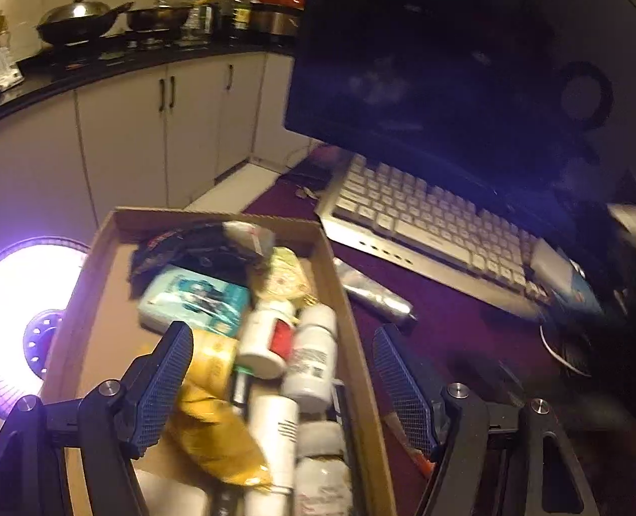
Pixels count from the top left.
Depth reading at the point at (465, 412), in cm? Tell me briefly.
6.8 centimetres, roughly.

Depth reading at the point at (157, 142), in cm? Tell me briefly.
99.5 centimetres, roughly.

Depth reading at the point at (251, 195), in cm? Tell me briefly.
159.4 centimetres, roughly.

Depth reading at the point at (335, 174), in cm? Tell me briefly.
41.7 centimetres, roughly.

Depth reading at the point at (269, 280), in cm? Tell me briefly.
24.7 centimetres, roughly.

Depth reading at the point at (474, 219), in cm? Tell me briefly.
39.9 centimetres, roughly.

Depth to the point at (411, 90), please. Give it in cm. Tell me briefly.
Roughly 33.7 centimetres.

